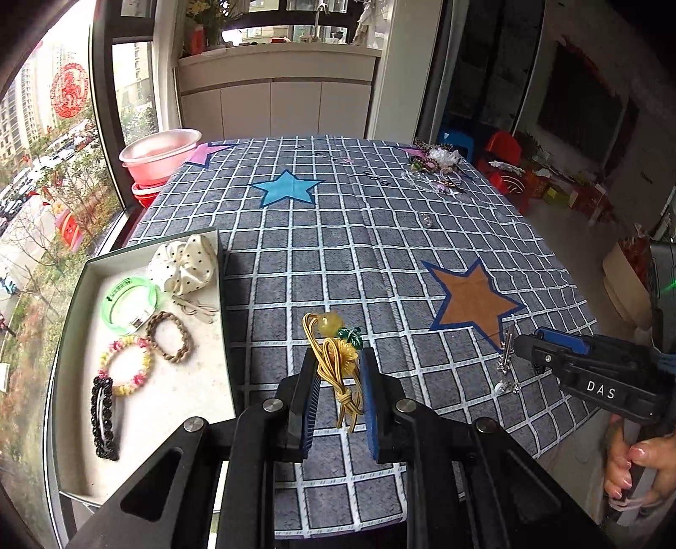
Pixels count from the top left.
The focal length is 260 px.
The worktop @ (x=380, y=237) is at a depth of 0.350 metres.
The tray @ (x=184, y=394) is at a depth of 0.185 metres.
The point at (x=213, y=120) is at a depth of 1.151 metres.
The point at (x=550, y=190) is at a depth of 1.901 metres.
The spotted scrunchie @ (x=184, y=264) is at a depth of 0.236 metres.
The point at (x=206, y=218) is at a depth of 0.344 metres.
